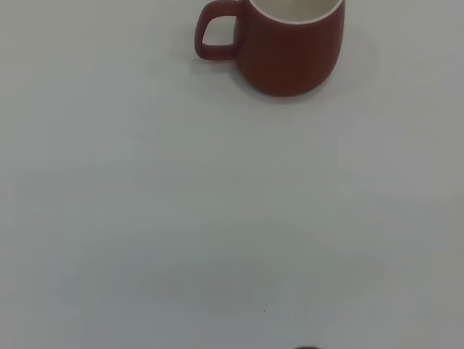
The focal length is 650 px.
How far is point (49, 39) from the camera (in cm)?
59.1
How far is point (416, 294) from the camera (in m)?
0.488
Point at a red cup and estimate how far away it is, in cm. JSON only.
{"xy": [284, 48], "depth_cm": 50.5}
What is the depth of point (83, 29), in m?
0.597
